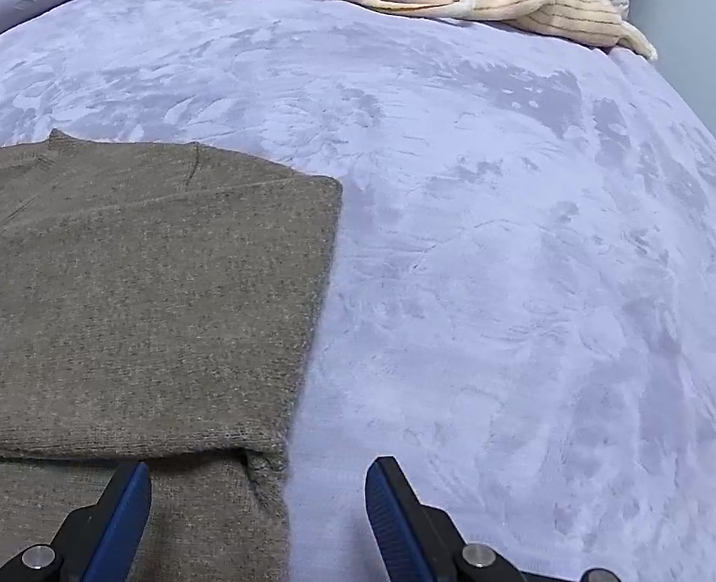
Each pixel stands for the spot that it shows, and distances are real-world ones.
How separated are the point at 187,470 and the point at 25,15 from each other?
2.027 feet

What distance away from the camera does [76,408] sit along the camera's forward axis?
135 millimetres

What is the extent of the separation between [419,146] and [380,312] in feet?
0.433

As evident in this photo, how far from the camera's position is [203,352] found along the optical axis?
0.155m

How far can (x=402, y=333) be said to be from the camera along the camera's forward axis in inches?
7.71

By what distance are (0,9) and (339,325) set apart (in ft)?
1.930

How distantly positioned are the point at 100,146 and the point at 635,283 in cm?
34.0

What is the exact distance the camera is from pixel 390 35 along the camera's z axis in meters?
0.361

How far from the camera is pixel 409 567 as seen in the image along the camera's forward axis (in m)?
0.079

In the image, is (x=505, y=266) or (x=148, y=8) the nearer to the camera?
(x=505, y=266)

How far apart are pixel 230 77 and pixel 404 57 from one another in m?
0.143

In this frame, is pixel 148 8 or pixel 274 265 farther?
pixel 148 8

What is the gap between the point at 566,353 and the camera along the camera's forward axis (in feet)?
0.686

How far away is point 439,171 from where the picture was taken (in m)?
0.269

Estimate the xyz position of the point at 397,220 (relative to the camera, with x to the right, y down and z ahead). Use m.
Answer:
(0.022, -0.037, 0.239)

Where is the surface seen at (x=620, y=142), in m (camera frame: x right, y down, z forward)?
(0.246, -0.140, 0.351)

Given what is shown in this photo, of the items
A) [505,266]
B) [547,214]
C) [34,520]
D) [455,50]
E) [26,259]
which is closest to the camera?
[34,520]

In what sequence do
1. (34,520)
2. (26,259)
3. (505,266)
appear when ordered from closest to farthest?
1. (34,520)
2. (26,259)
3. (505,266)

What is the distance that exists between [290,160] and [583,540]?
243mm

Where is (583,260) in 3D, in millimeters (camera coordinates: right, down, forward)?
(139, -22, 253)

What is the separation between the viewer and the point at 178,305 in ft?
0.571

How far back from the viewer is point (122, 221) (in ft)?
0.652

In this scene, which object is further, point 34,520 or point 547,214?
point 547,214
